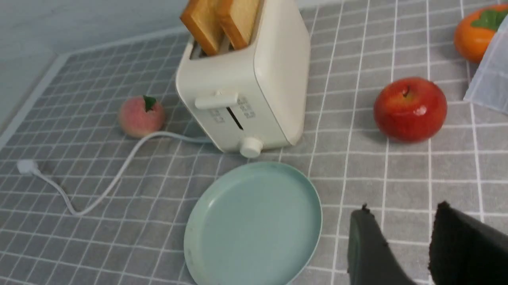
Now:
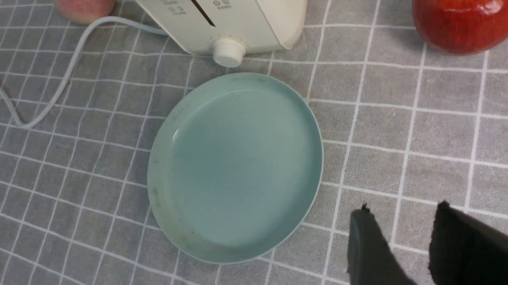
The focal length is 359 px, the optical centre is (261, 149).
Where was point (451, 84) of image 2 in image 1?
[407, 162]
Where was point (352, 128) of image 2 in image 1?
[342, 195]
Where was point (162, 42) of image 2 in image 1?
[198, 147]
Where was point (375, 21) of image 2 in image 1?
[352, 127]
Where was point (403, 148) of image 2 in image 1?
[380, 206]
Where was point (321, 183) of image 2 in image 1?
[321, 235]
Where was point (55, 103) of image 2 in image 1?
[106, 196]
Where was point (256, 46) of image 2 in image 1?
[270, 143]
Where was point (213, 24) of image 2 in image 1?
[242, 128]
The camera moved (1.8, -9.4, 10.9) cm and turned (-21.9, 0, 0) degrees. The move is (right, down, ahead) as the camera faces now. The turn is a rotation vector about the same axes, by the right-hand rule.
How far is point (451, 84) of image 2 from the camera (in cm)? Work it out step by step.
Match in image 1: (407, 162)
Lens distortion: small
Corrected for the turn = (407, 162) rotated by (21.9, 0, 0) degrees = (416, 20)
Disparity in y = 20 − 84 = -64 px
Pixels from centre = 20 − 149 = -129 px
Depth = (focal length × move down − pixels from centre × move ahead) / disparity = (359 × (-9.4) − (-129) × 10.9) / (-64) = (-3374.6 − (-1406.1)) / (-64) = -1968.5 / (-64) = 30.8 cm
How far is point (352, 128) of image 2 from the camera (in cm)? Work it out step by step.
Match in image 1: (342, 195)
Lens distortion: small
Corrected for the turn = (342, 195) rotated by (21.9, 0, 0) degrees = (344, 55)
Disparity in y = 55 − 128 = -73 px
Pixels from centre = 55 − 149 = -94 px
Depth = (focal length × move down − pixels from centre × move ahead) / disparity = (359 × (-9.4) − (-94) × 10.9) / (-73) = (-3374.6 − (-1024.6)) / (-73) = -2350 / (-73) = 32.2 cm
